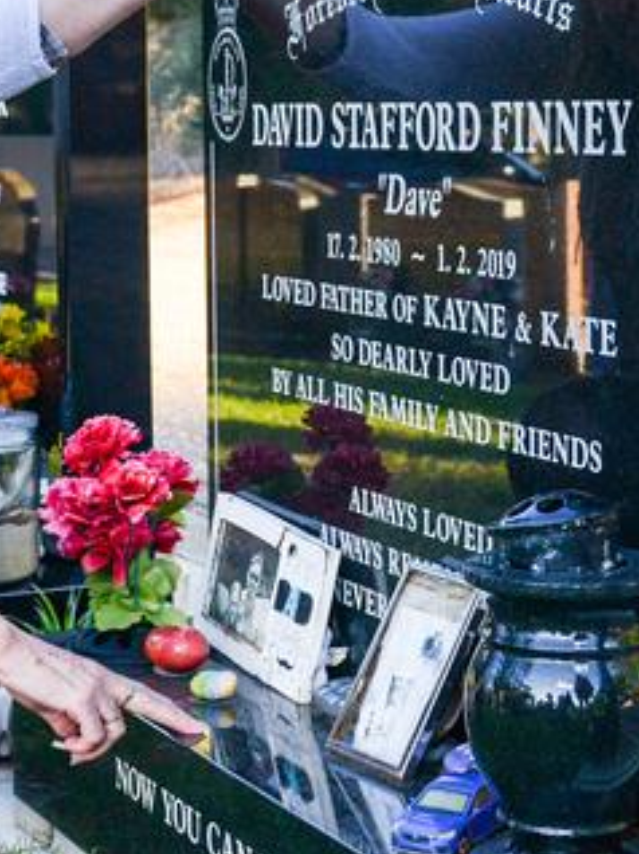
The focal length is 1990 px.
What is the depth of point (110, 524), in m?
3.28
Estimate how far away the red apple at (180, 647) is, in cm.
317.8
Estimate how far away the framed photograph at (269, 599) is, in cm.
320.3
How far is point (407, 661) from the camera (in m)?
2.80
